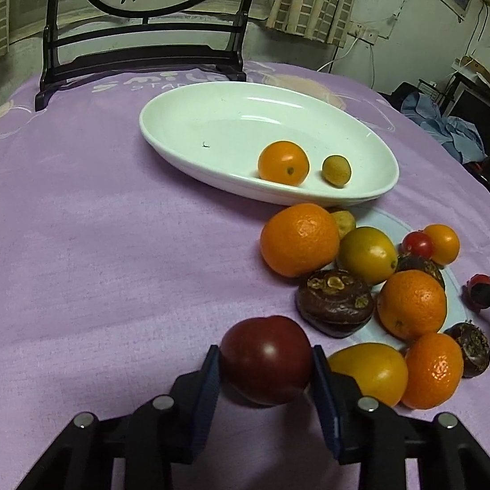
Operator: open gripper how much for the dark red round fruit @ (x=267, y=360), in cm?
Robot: 3.6
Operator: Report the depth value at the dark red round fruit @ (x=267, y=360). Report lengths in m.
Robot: 0.095
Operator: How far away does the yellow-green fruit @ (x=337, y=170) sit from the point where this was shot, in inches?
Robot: 8.6
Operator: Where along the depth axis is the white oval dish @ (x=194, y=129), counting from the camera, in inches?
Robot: 9.3
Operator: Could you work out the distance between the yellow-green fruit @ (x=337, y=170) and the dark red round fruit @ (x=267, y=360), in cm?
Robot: 18.7
